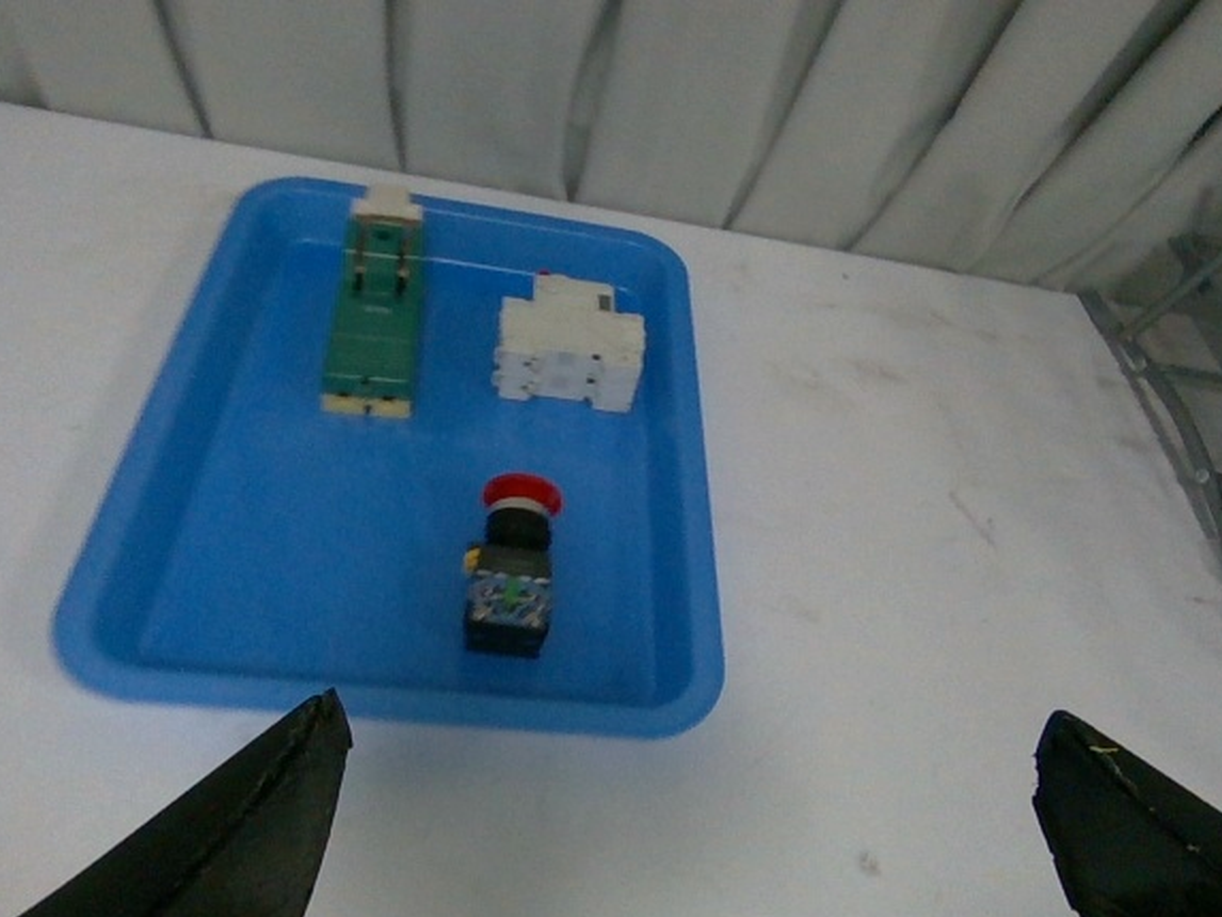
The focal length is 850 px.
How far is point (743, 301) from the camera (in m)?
0.544
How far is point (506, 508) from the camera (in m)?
0.375
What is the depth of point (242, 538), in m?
0.380
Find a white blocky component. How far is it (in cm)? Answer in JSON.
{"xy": [568, 346], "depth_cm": 43.5}
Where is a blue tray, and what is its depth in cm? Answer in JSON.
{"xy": [274, 549], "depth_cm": 38.0}
